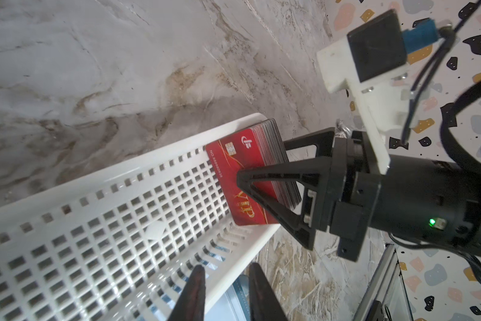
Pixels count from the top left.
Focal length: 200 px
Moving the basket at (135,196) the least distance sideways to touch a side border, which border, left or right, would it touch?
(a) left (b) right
a
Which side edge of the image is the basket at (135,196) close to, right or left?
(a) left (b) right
a
